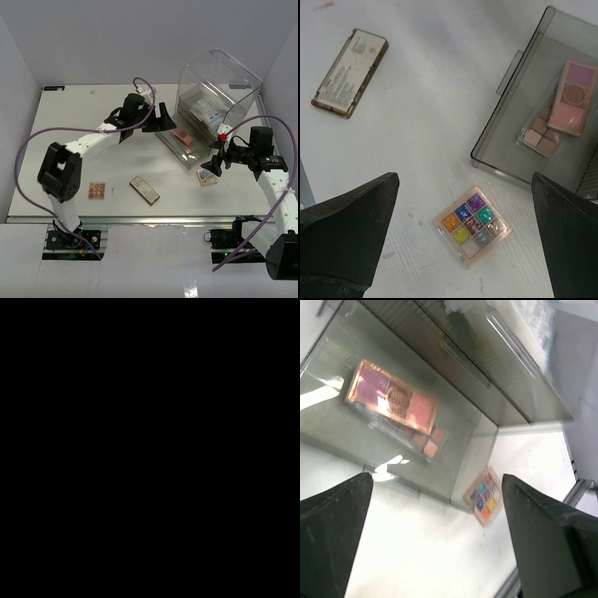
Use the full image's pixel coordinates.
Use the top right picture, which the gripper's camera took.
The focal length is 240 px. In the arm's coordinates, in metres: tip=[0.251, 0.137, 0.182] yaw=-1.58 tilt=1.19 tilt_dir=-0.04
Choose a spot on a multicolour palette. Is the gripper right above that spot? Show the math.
Multicolour palette: at (473, 226)
Spot straight below the gripper: (459, 204)
Gap right in the image ≈ 0.017 m
Gap up in the image ≈ -0.026 m
Image right, in the arm's axes = (cos(yaw), sin(yaw)) = (cos(-1.58), sin(-1.58)) = (-0.009, -1.000)
Image up, in the arm's axes = (-sin(yaw), cos(yaw)) = (1.000, -0.009)
Move = gap right × image right + gap up × image up = 0.017 × (-0.009, -1.000) + (-0.026) × (1.000, -0.009) = (-0.026, -0.017) m
Goal = tip + move = (0.251, 0.137) + (-0.026, -0.017) = (0.225, 0.120) m
Distance to move = √((-0.026)² + (-0.017)²) = 0.031 m
Lined up (within 0.02 m)? 0.031 ≥ 0.02, so no
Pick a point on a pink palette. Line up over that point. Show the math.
Pink palette: at (572, 98)
Spot straight below the gripper: (459, 204)
Gap right in the image ≈ 0.146 m
Gap up in the image ≈ 0.136 m
Image right, in the arm's axes = (cos(yaw), sin(yaw)) = (cos(-1.58), sin(-1.58)) = (-0.009, -1.000)
Image up, in the arm's axes = (-sin(yaw), cos(yaw)) = (1.000, -0.009)
Move = gap right × image right + gap up × image up = 0.146 × (-0.009, -1.000) + 0.136 × (1.000, -0.009) = (0.135, -0.147) m
Goal = tip + move = (0.251, 0.137) + (0.135, -0.147) = (0.386, -0.010) m
Distance to move = √(0.135² + (-0.147)²) = 0.200 m
Already lined up (within 0.02 m)? 0.200 ≥ 0.02, so no
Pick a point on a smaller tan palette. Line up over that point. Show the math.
Smaller tan palette: at (540, 135)
Spot straight below the gripper: (459, 204)
Gap right in the image ≈ 0.104 m
Gap up in the image ≈ 0.090 m
Image right, in the arm's axes = (cos(yaw), sin(yaw)) = (cos(-1.58), sin(-1.58)) = (-0.009, -1.000)
Image up, in the arm's axes = (-sin(yaw), cos(yaw)) = (1.000, -0.009)
Move = gap right × image right + gap up × image up = 0.104 × (-0.009, -1.000) + 0.090 × (1.000, -0.009) = (0.089, -0.105) m
Goal = tip + move = (0.251, 0.137) + (0.089, -0.105) = (0.340, 0.032) m
Distance to move = √(0.089² + (-0.105)²) = 0.138 m
Already lined up (within 0.02 m)? 0.138 ≥ 0.02, so no
